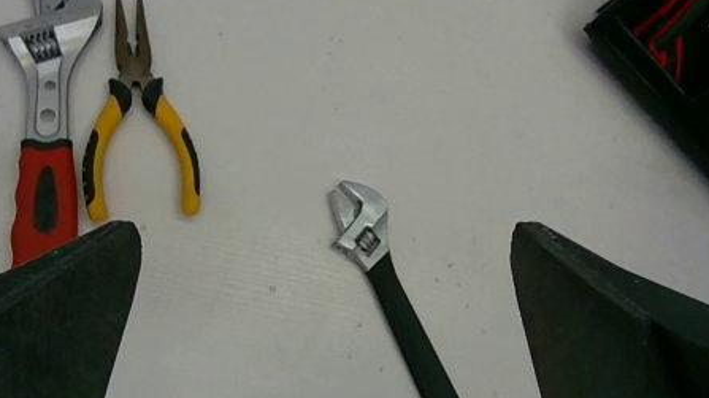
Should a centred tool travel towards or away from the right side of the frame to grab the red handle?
away from
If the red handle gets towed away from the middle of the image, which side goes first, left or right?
left
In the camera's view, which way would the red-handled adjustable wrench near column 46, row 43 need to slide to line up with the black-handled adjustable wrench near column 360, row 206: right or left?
right
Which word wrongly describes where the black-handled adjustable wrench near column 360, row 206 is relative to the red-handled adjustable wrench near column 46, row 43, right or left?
left
